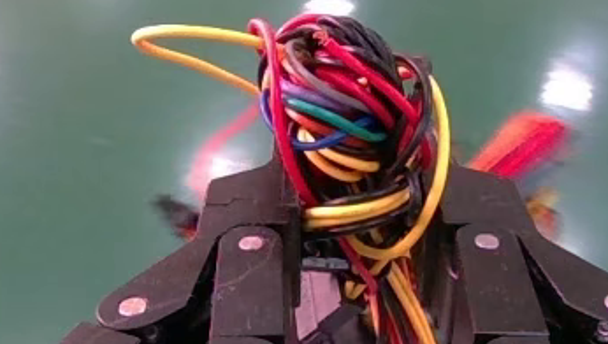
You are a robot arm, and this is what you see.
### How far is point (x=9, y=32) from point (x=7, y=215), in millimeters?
629 mm.

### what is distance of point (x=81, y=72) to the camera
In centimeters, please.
189.0 cm.

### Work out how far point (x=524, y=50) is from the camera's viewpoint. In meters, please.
2.198 m.

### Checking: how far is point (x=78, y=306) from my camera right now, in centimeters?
142.6 cm.

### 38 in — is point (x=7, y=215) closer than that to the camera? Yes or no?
No.

